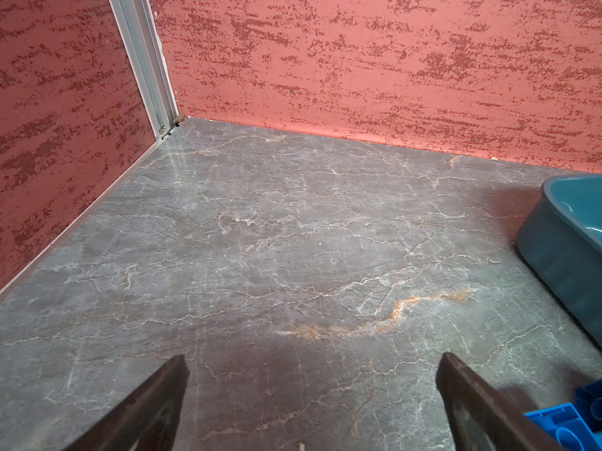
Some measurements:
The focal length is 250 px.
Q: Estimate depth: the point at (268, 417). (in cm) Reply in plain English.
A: The camera depth at the point at (268, 417) is 15.8cm.
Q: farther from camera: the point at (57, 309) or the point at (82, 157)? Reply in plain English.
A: Looking at the point at (57, 309) and the point at (82, 157), the one further back is the point at (82, 157).
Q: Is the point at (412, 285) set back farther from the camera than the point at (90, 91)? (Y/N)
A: N
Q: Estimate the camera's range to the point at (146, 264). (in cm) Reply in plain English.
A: The range from the camera to the point at (146, 264) is 22.9cm.
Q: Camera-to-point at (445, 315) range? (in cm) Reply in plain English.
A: From the viewpoint of this photo, the point at (445, 315) is 20.7cm away.
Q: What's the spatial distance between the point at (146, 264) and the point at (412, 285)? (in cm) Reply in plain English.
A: Measured in 3D, the distance from the point at (146, 264) to the point at (412, 285) is 23.8cm.
